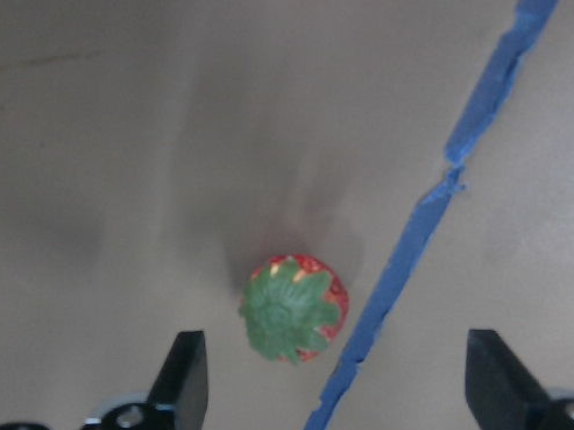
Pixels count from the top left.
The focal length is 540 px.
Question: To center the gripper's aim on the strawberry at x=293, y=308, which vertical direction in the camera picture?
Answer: Up

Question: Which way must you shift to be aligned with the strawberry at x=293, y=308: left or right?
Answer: Left

